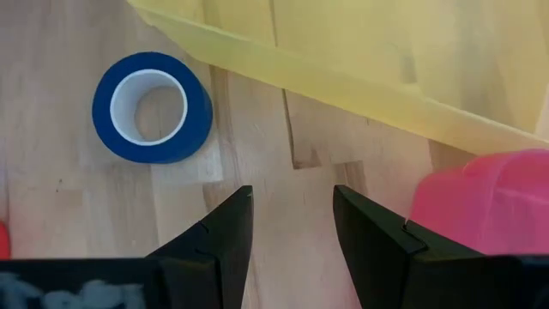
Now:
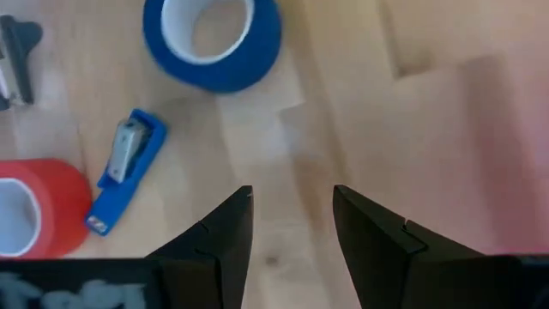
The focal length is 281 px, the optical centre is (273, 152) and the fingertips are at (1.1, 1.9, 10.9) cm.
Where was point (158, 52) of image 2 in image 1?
[104, 133]
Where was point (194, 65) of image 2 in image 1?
[140, 145]
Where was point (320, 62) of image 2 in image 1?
[238, 147]
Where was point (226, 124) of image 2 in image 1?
[157, 190]
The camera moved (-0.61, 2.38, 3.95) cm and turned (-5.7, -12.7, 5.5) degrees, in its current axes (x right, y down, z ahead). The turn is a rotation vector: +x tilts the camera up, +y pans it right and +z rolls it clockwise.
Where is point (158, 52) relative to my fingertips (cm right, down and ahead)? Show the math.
Match in image 1: (104, 133)
Lens distortion: small
Corrected for the turn = (104, 133) rotated by (5.7, 12.7, -5.5) degrees = (177, 120)
Disparity in y = 120 - 52 = 68 px
Pixels from centre = 120 - 152 = -32 px
Depth = (focal length × move down - pixels from centre × move ahead) / disparity = (281 × 2.38 - (-32) × 3.95) / 68 = (668.78 - (-126.4)) / 68 = 795.18 / 68 = 11.7 cm
Right of the camera = (x - centre x) × depth / focal length = (158 - 273) × 11.7 / 281 = -4.8 cm
Down from the camera = (y - centre y) × depth / focal length = (52 - 152) × 11.7 / 281 = -4.2 cm
Offset = (right, down, depth) - fingertips = (-4.8, -4.2, 11.7) - (1.1, 1.9, 10.9) = (-5.9, -6.1, 0.8) cm
Would the fingertips close on that exact spot? no
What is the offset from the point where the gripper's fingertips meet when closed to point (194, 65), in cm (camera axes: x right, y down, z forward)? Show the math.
Match in image 1: (140, 145)
Lens distortion: small
Corrected for the turn = (140, 145) rotated by (5.7, 12.7, -5.5) degrees = (208, 127)
Disparity in y = 127 - 65 = 62 px
Pixels from centre = 127 - 152 = -25 px
Depth = (focal length × move down - pixels from centre × move ahead) / disparity = (281 × 2.38 - (-25) × 3.95) / 62 = (668.78 - (-98.75)) / 62 = 767.53 / 62 = 12.4 cm
Right of the camera = (x - centre x) × depth / focal length = (194 - 273) × 12.4 / 281 = -3.5 cm
Down from the camera = (y - centre y) × depth / focal length = (65 - 152) × 12.4 / 281 = -3.8 cm
Offset = (right, down, depth) - fingertips = (-3.5, -3.8, 12.4) - (1.1, 1.9, 10.9) = (-4.6, -5.7, 1.5) cm
Would the fingertips close on that exact spot? no
